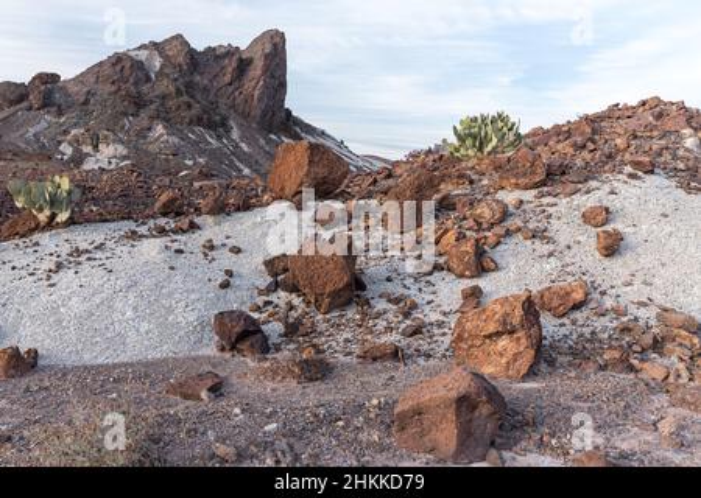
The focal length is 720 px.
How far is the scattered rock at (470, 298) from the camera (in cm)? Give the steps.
Endpoints: (471, 285), (471, 310)
Real size: about 26.1 cm
Apparent size = 310 - 285 = 25 px
Distance = focal length * real size / apparent size = 720 * 26.1 / 25 = 751.7 cm
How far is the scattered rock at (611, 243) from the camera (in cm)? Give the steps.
Endpoints: (609, 228), (609, 257)
Real size: about 32.6 cm
Apparent size = 257 - 228 = 29 px
Distance = focal length * real size / apparent size = 720 * 32.6 / 29 = 809.4 cm
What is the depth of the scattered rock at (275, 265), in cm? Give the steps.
Endpoints: (263, 264), (288, 264)
Real size: about 28.5 cm
Apparent size = 288 - 263 = 25 px
Distance = focal length * real size / apparent size = 720 * 28.5 / 25 = 820.8 cm
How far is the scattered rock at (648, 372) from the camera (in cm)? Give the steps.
Endpoints: (630, 361), (670, 372)
Real size: about 37.1 cm
Apparent size = sqrt((670 - 630)^2 + (372 - 361)^2) = 41 px
Distance = focal length * real size / apparent size = 720 * 37.1 / 41 = 651.5 cm
